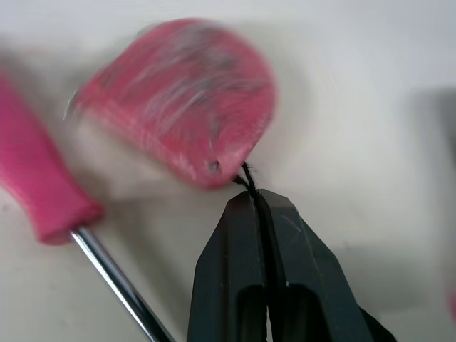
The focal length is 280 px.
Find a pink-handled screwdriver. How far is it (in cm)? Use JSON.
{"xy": [35, 174], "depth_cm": 8.7}
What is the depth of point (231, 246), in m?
0.065
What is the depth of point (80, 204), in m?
0.083
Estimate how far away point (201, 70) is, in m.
0.095
